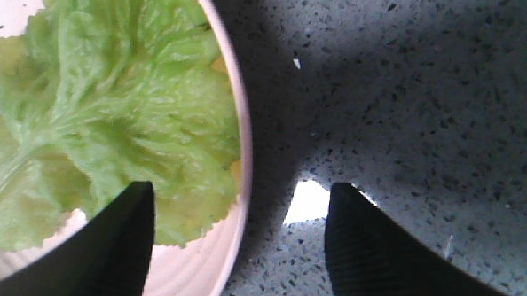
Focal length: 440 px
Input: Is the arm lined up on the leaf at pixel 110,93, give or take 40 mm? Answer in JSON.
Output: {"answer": false}
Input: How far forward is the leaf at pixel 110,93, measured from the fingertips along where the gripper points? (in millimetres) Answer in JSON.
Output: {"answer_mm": 65}
